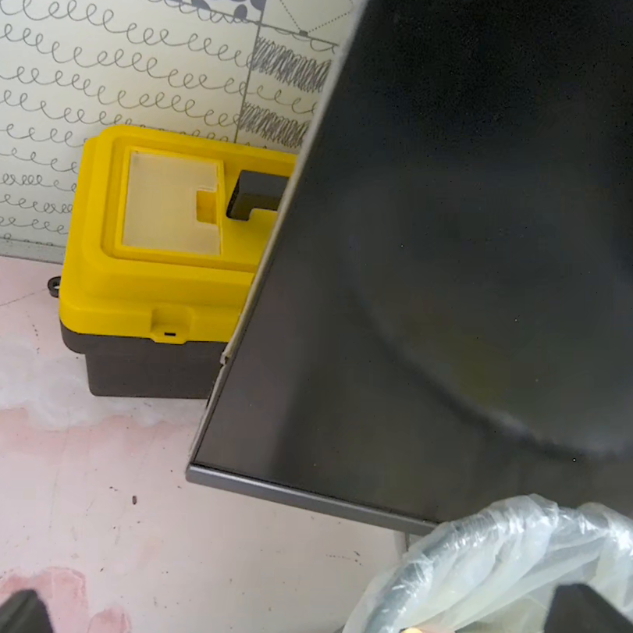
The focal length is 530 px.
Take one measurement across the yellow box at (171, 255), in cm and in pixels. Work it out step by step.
Real size ≈ 16.6 cm
Edges: (156, 341), (192, 137)
Size in the image = √((192 − 156)² + (341 − 137)²) = 207 px
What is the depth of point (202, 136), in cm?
48.8
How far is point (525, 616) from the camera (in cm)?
29.9
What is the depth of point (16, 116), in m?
0.46
